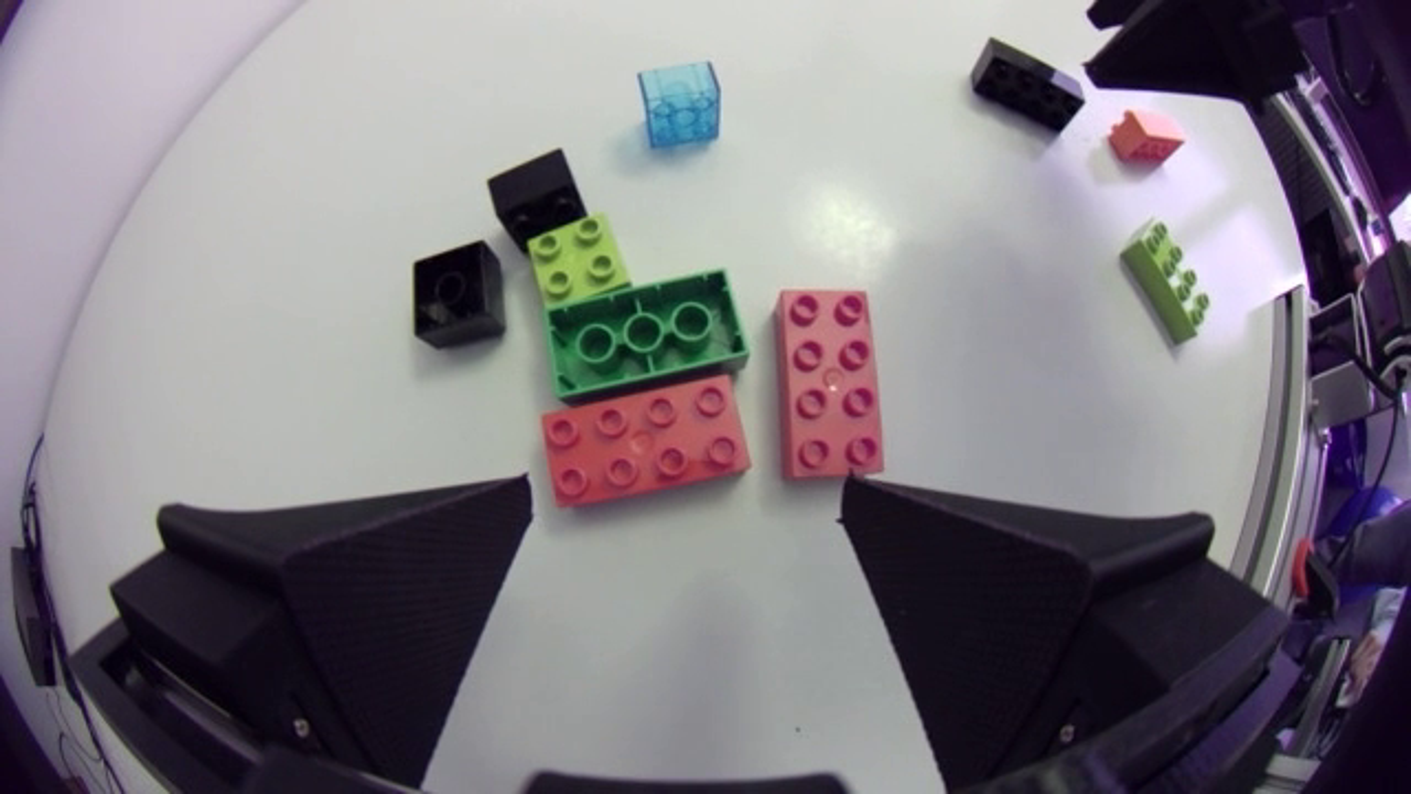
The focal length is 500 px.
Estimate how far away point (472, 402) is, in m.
0.181
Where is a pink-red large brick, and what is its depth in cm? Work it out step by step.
Position in the image: (830, 411)
Endpoints: (824, 292), (833, 475)
Size in pixels = sqrt((833 - 824)**2 + (475 - 292)**2) = 183 px
Actual size ~ 6.1 cm
Distance = focal length * actual size / size in pixels = 500 * 6.1 / 183 = 16.7 cm
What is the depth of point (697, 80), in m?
0.180
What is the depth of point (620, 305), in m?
0.168
